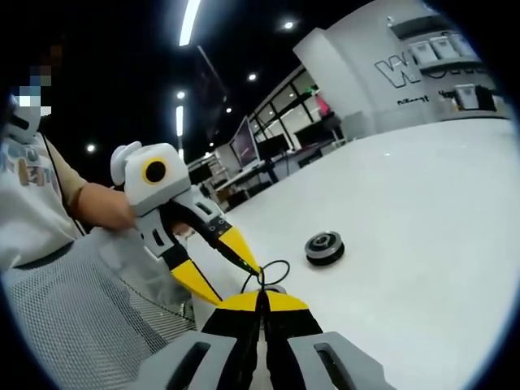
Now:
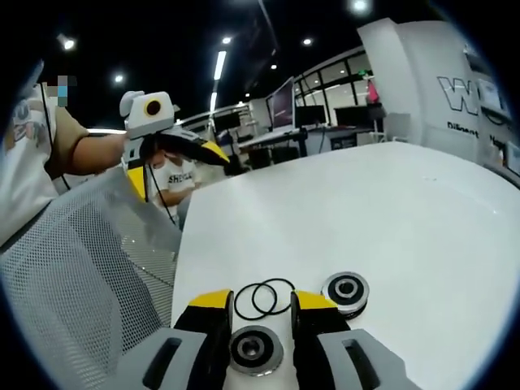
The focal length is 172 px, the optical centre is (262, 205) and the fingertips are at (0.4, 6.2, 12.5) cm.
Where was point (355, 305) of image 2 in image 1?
[331, 248]
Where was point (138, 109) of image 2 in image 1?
[135, 175]
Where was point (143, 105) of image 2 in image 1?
[141, 169]
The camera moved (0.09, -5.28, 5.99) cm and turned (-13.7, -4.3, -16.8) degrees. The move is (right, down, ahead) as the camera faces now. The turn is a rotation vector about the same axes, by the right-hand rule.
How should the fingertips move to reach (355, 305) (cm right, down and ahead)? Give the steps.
Same point in image 1: (331, 248)
Lens distortion: too large to triangulate
Depth ≈ 10.3 cm
Right of the camera ≈ 7.2 cm
Down from the camera ≈ 7.7 cm
From the fingertips = (right, down, depth) - fingertips = (7.2, 7.7, 10.3) - (0.4, 6.2, 12.5) = (6.8, 1.5, -2.2) cm
Between the fingers? no
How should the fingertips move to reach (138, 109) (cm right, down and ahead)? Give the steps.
Same point in image 1: (135, 175)
Lens distortion: too large to triangulate
Depth ≈ 16.4 cm
Right of the camera ≈ -17.1 cm
Down from the camera ≈ -13.4 cm
From the fingertips = (right, down, depth) - fingertips = (-17.1, -13.4, 16.4) - (0.4, 6.2, 12.5) = (-17.5, -19.6, 3.9) cm
Between the fingers? no
